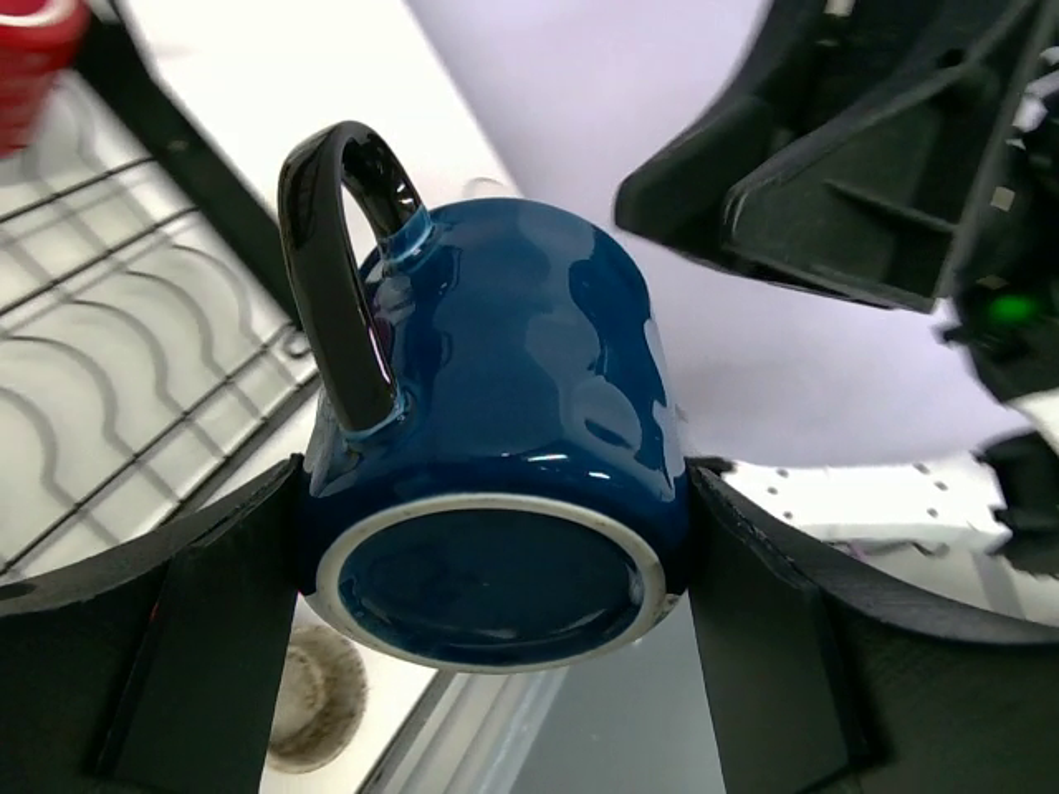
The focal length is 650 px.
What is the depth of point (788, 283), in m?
0.23
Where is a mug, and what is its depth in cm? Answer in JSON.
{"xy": [495, 412], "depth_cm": 11.0}
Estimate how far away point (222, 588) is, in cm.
9.8
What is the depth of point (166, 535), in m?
0.10
